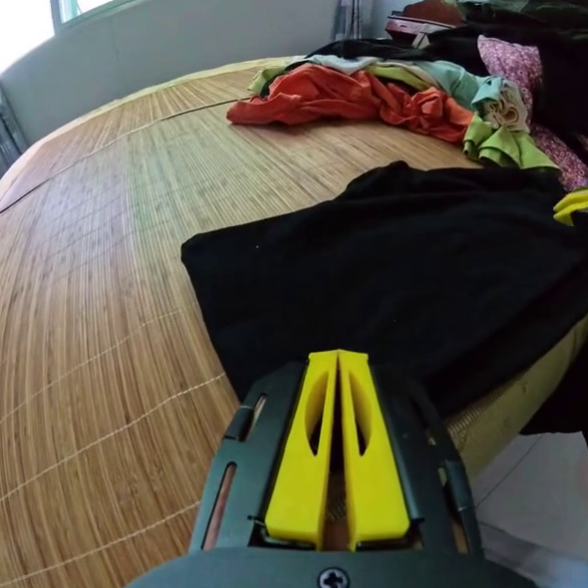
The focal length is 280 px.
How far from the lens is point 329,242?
0.242 meters

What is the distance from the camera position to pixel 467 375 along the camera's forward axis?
16.4cm

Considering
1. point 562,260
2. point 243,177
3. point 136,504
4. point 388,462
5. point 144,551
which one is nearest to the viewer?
point 388,462

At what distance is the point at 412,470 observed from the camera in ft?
0.200

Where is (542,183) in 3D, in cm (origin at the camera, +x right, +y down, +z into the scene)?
(38.5, -20.9, 33.4)

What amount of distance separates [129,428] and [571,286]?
431 mm

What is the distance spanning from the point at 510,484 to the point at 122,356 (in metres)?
0.933

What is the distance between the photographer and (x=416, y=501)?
2.07 inches

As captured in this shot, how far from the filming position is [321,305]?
20.4 cm

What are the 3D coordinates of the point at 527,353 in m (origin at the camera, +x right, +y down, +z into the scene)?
(0.184, 0.037, 0.171)

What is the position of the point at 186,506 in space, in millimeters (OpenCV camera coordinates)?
(-71, 123, 133)

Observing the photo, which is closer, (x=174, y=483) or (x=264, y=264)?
(x=174, y=483)

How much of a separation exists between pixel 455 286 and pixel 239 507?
0.722ft

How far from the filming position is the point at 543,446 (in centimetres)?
56.0

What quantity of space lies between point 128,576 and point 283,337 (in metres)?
0.196

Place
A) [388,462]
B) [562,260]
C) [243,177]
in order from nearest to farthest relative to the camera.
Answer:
[388,462] → [562,260] → [243,177]

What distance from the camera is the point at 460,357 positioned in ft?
0.556

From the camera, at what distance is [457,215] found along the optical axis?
0.269 meters

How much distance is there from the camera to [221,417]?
0.561ft

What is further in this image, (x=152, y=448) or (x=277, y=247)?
(x=277, y=247)

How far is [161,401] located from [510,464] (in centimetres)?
90.2

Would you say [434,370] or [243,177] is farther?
[243,177]

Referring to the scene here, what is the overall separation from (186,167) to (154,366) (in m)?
0.329
